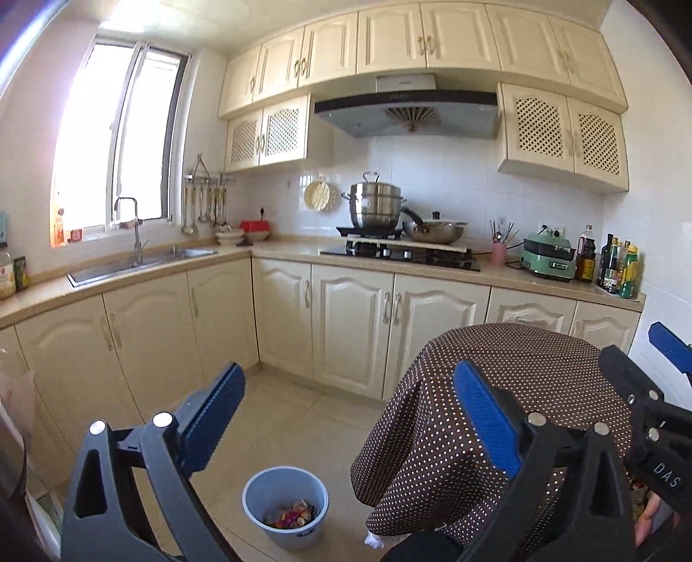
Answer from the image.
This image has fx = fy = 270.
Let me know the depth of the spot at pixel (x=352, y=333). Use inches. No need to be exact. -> 50
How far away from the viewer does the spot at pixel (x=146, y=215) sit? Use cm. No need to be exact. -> 133
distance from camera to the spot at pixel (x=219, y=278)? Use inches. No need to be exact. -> 48
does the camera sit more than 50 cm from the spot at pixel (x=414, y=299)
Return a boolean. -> true
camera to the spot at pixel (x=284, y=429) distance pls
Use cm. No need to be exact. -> 114
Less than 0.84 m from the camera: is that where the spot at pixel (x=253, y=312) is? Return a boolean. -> false
